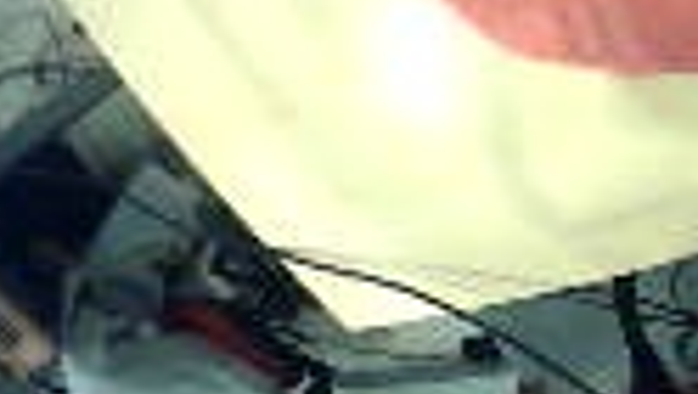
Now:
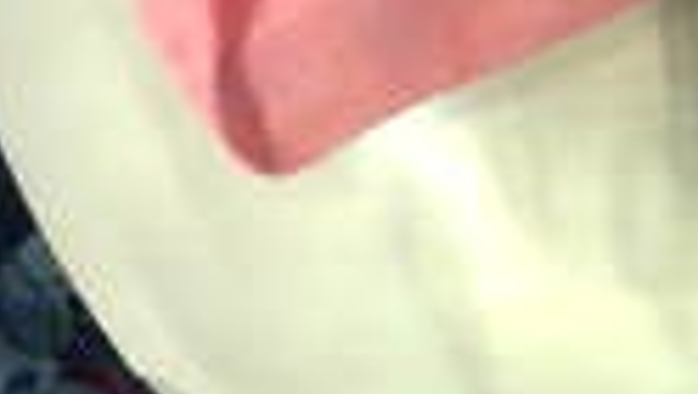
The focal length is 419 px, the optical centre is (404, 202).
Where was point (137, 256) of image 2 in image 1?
[269, 110]
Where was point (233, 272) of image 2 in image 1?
[363, 88]
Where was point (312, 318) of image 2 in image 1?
[437, 109]
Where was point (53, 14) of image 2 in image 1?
out of view
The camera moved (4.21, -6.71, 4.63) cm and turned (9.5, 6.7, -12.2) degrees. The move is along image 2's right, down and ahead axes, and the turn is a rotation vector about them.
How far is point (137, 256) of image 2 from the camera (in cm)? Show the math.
Match in image 1: (269, 110)
Lens distortion: too large to triangulate
Depth by eye ~ 21.0 cm
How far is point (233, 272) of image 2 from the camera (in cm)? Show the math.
Match in image 1: (363, 88)
Lens distortion: too large to triangulate
Depth by eye ~ 19.5 cm
